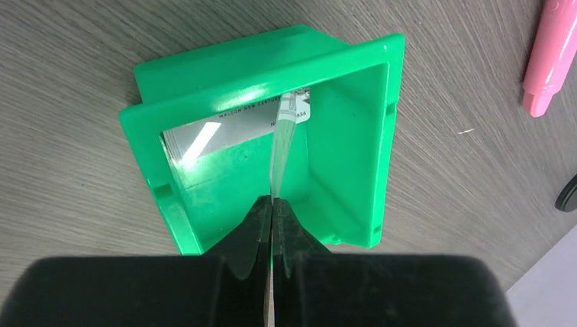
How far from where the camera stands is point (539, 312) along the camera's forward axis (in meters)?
0.80

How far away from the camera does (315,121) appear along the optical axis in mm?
227

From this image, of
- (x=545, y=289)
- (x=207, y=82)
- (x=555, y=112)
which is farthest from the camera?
(x=545, y=289)

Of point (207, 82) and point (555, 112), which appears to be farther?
point (555, 112)

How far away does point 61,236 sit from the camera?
200 mm

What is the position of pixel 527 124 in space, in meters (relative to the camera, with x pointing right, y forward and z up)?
(0.291, 0.409, 0.048)

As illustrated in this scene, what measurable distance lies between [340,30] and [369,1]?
0.03m

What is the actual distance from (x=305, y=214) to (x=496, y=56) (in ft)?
0.76

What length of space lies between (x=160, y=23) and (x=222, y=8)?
3.4 centimetres

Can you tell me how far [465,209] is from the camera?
45.8 cm

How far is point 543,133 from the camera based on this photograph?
0.44m

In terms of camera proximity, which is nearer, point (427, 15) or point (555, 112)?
point (427, 15)

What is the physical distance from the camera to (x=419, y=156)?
337mm

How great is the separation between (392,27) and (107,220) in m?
0.24

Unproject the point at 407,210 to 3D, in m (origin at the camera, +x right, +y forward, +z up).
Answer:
(0.136, 0.384, -0.054)

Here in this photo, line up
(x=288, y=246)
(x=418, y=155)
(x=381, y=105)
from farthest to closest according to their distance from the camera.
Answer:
(x=418, y=155) > (x=381, y=105) > (x=288, y=246)

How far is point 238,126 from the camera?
0.658 feet

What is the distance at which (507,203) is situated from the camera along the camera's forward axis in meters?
0.52

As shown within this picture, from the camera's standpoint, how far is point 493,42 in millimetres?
298

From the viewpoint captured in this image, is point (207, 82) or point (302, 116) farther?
point (302, 116)

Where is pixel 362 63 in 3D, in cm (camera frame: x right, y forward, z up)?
(3.1, 13.8, 4.2)

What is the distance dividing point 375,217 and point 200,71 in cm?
13.8

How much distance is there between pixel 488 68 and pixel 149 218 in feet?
1.06
